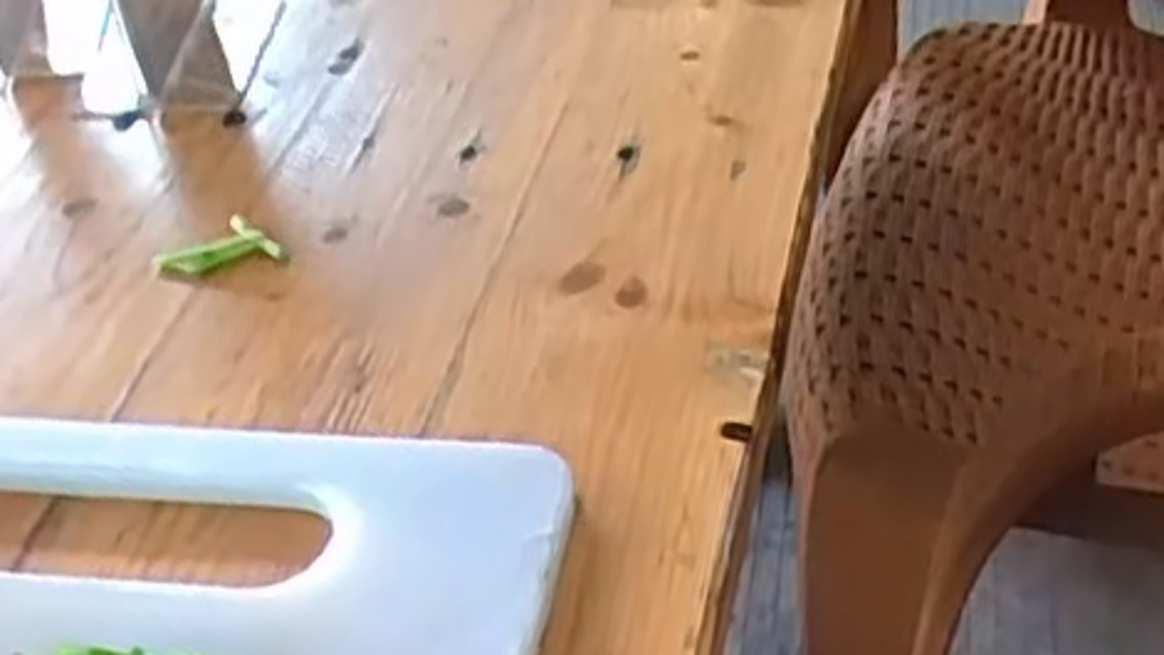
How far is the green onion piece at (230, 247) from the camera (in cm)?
48.9
